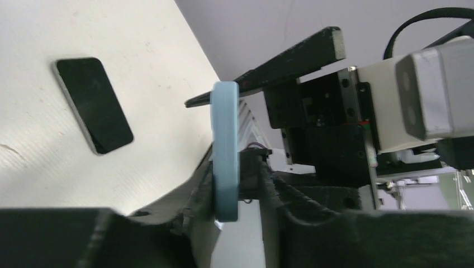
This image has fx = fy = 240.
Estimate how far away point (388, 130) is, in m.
0.17
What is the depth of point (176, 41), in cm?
57.5
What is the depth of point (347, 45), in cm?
60.7
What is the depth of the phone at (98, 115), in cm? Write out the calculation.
Actual size ≈ 14.3 cm
Opposite edges: (74, 59), (114, 149)
Apparent size = √((114 - 74)² + (149 - 59)²) = 98 px
Distance = focal length · actual size / apparent size = 240 · 14.3 / 98 = 35.0 cm
